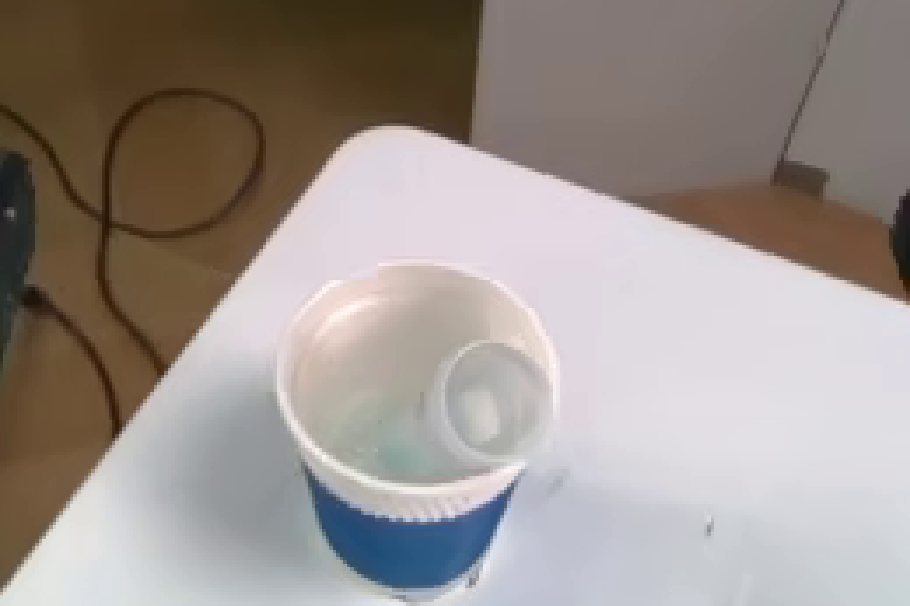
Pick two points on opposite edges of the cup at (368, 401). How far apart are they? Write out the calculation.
Physical size ≈ 7.1 cm
Endpoints: (282, 359), (518, 474)
Size in pixels = √((518 - 282)² + (474 - 359)²) = 263 px
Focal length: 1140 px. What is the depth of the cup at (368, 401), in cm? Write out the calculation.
Depth = focal length × physical size / size in pixels = 1140 × 7.1 / 263 = 30.8 cm
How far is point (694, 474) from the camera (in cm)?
38.9
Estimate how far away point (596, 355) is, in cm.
42.1
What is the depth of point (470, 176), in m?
0.48
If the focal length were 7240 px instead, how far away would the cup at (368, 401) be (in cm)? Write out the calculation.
Depth = focal length × physical size / size in pixels = 7240 × 7.1 / 263 = 195.5 cm
